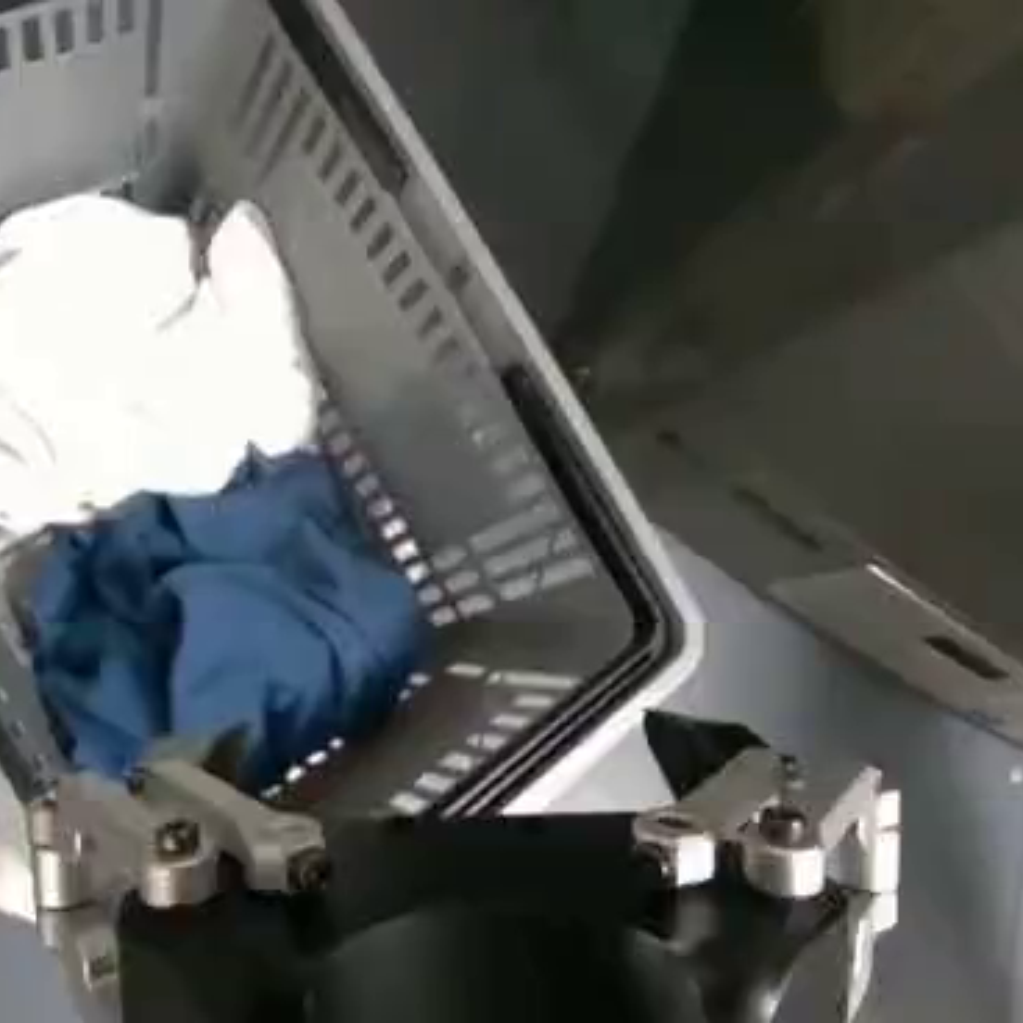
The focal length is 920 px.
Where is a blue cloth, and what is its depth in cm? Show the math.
Pixel: (226, 612)
Edge pixels: (52, 709), (380, 558)
Apparent size = sqrt((380 - 52)^2 + (709 - 558)^2) = 361 px
True size: about 19.2 cm
Distance = focal length * true size / apparent size = 920 * 19.2 / 361 = 48.9 cm
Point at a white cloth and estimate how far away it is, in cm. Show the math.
Pixel: (101, 373)
Edge pixels: (61, 202), (127, 495)
Apparent size = sqrt((127 - 61)^2 + (495 - 202)^2) = 300 px
True size: about 17.0 cm
Distance = focal length * true size / apparent size = 920 * 17.0 / 300 = 52.1 cm
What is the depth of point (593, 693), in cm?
41.7
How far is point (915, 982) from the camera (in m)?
0.719
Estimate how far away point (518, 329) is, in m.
0.430
